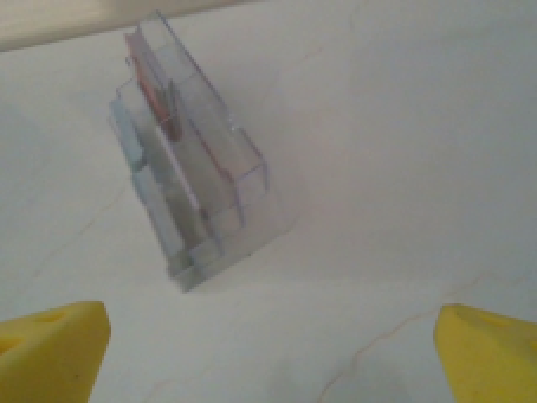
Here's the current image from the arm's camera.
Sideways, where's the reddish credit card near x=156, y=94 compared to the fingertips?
91 millimetres left
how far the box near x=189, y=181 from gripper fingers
149 millimetres
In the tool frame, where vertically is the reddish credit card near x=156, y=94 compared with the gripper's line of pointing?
31 millimetres up
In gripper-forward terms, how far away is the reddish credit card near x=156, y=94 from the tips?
200 millimetres
